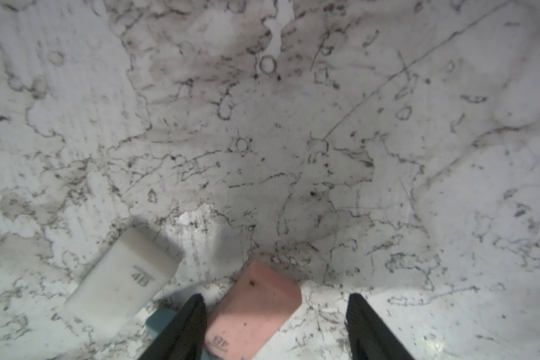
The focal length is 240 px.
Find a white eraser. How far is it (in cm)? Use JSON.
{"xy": [125, 274], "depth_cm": 9.6}
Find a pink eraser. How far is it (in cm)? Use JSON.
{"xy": [256, 315], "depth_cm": 10.3}
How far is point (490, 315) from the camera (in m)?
0.112
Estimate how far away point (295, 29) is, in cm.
7.8
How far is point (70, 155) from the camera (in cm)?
9.1
